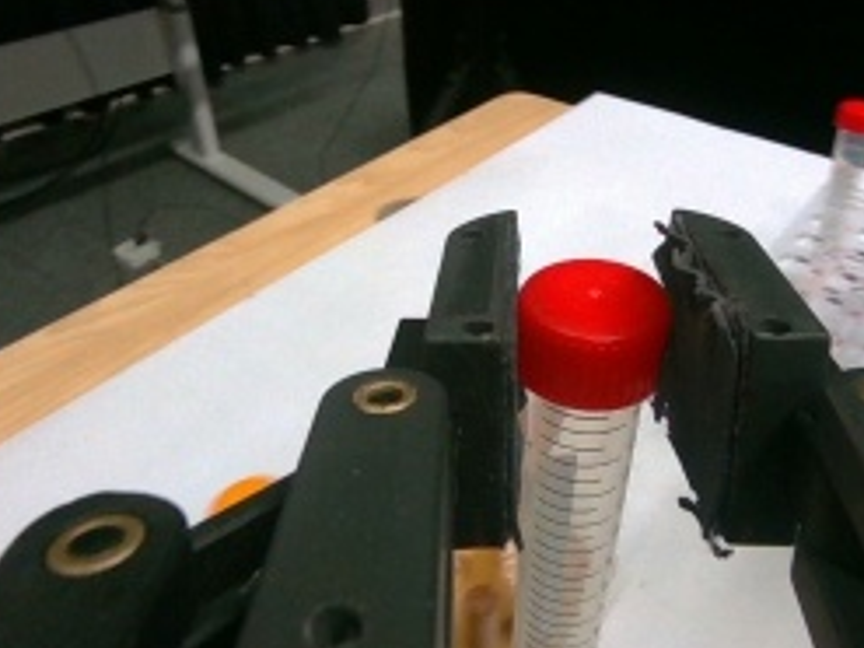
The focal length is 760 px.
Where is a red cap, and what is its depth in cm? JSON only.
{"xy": [589, 302], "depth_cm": 9.5}
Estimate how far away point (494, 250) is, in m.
0.096
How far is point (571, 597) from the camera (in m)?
0.124
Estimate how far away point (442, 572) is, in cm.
5.2
